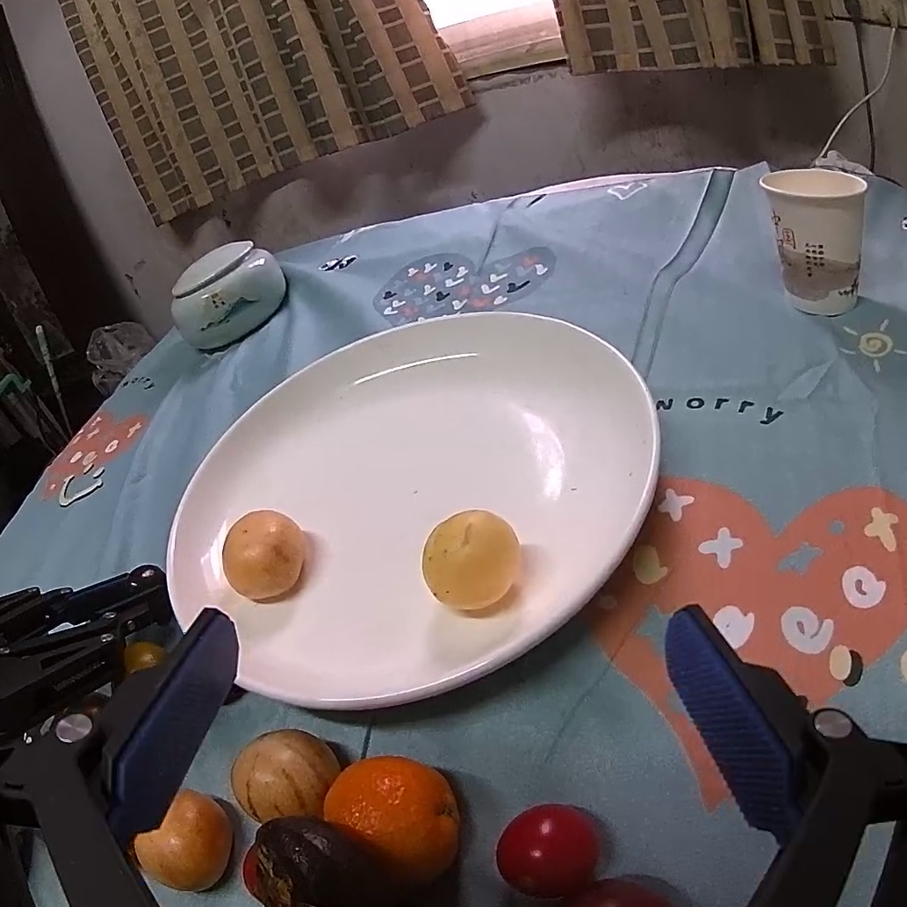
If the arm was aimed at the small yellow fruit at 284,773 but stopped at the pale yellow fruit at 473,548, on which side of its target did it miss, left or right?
Right
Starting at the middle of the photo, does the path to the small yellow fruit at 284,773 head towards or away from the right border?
Away from
